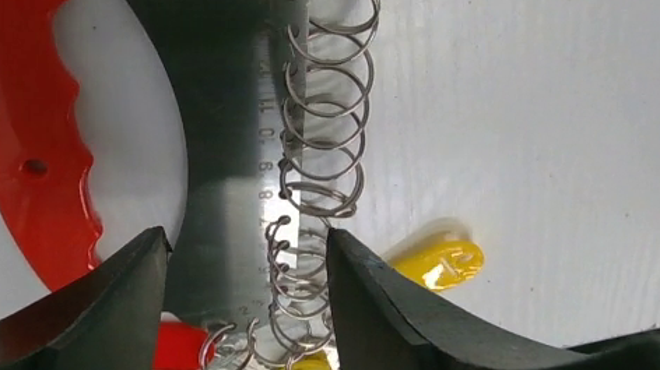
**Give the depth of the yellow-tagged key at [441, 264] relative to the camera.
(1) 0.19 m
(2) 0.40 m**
(1) 0.19 m

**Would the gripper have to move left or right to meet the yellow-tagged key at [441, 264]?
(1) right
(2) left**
(1) right

